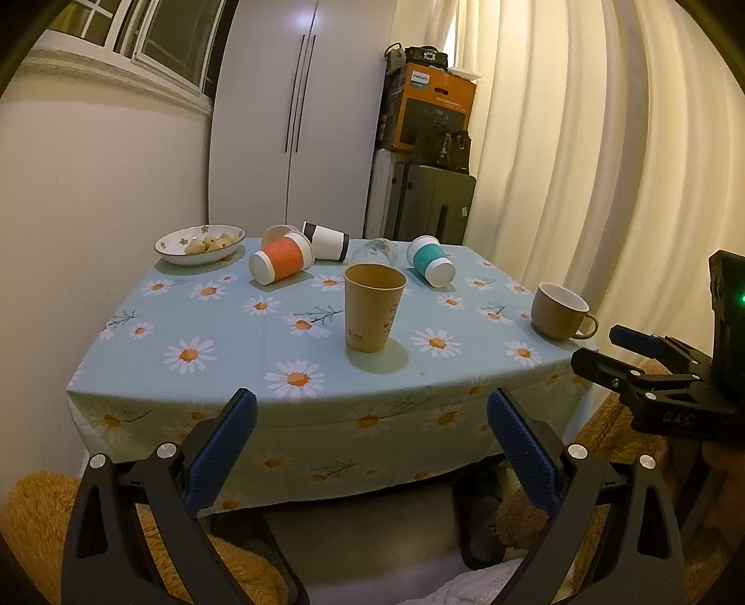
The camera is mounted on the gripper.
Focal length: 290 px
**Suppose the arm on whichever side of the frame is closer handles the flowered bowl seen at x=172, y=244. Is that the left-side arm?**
Yes.

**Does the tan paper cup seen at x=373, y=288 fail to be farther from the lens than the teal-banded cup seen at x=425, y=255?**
Yes.

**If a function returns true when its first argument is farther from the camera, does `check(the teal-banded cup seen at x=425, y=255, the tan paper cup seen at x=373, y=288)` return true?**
Yes.

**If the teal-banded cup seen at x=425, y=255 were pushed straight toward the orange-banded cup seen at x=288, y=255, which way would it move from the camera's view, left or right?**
Left.

